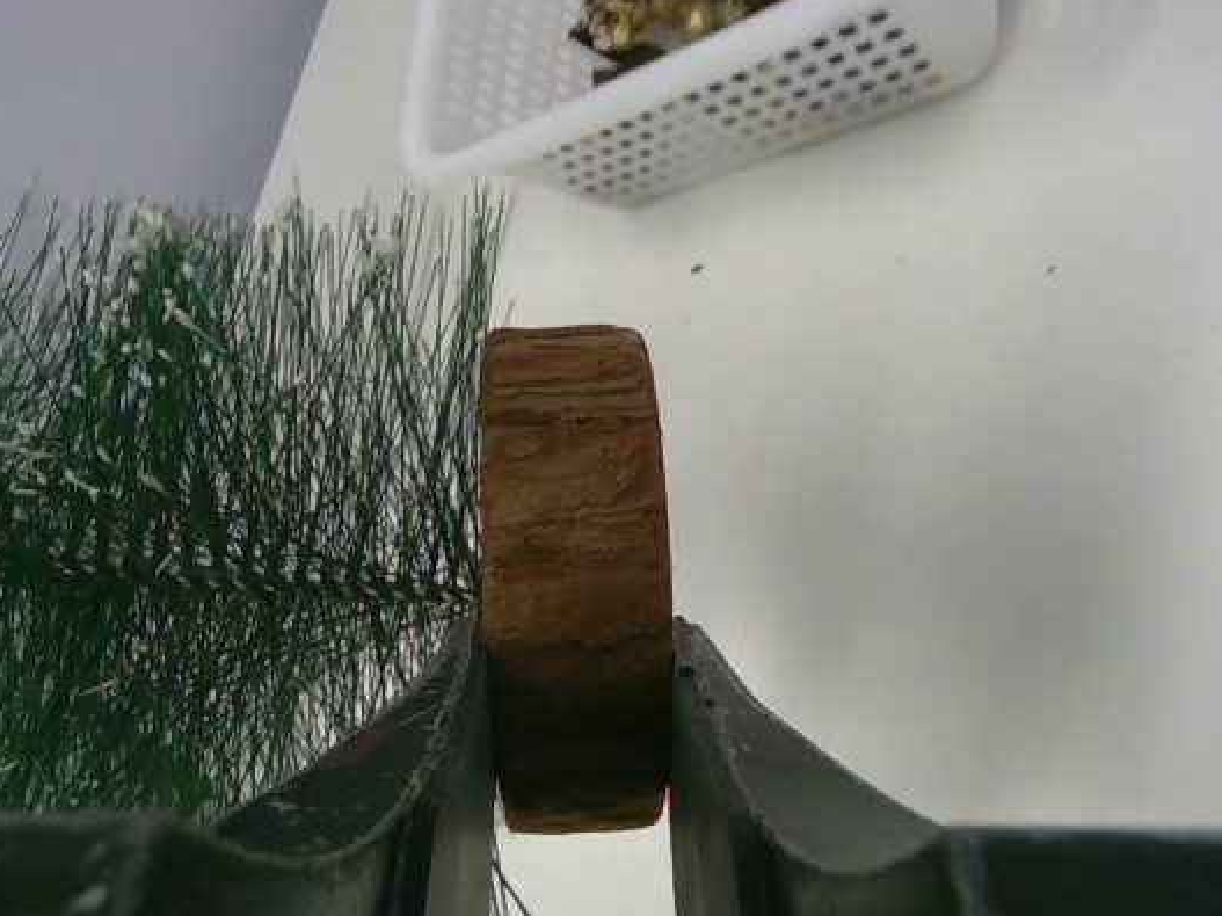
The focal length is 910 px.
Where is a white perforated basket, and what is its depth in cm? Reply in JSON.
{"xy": [898, 33], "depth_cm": 31.1}
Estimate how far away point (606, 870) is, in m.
0.369
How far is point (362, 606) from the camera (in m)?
0.165
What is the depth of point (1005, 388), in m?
0.317
